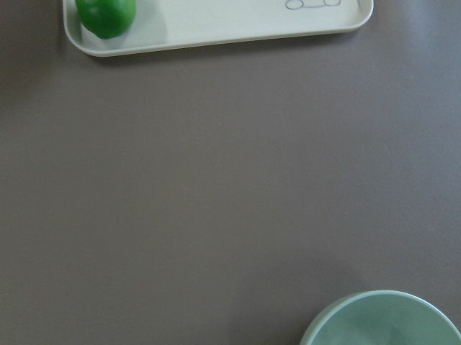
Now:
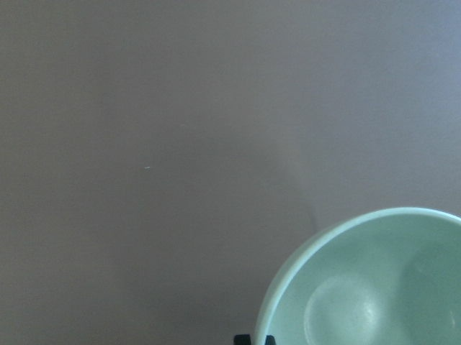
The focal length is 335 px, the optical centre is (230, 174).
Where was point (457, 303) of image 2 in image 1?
out of view
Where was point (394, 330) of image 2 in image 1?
out of view
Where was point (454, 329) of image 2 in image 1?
out of view
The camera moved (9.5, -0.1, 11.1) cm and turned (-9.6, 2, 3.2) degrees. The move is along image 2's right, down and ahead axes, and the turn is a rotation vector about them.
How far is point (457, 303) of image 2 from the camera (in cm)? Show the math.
Same point in image 1: out of view, so can't triangulate
Depth by eye ≈ 17.7 cm
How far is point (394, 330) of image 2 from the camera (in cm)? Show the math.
Same point in image 1: out of view, so can't triangulate
Depth by eye ≈ 18.9 cm
